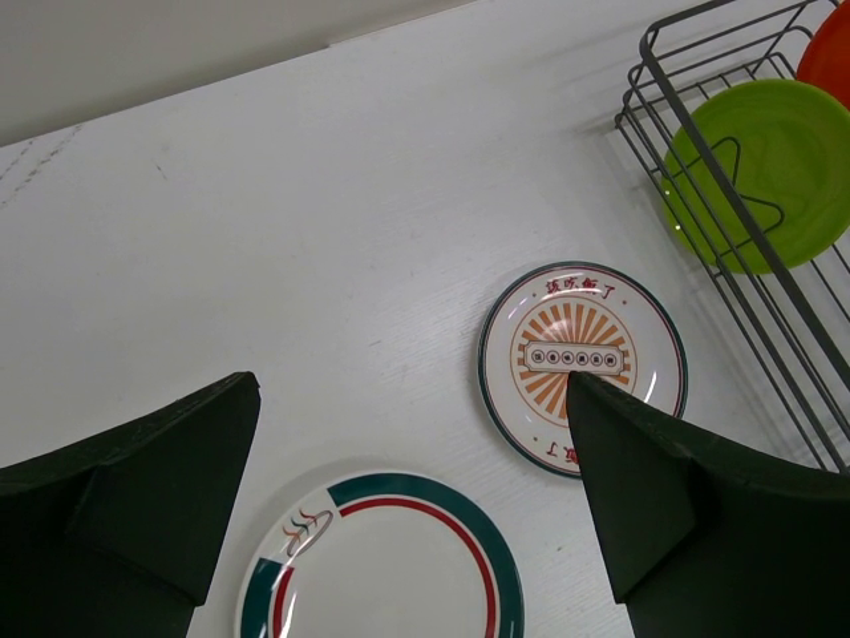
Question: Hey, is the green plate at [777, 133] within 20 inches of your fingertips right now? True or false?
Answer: True

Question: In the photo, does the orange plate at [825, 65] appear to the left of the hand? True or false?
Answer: False

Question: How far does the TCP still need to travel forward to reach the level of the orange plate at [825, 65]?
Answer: The orange plate at [825, 65]: 29.7 centimetres.

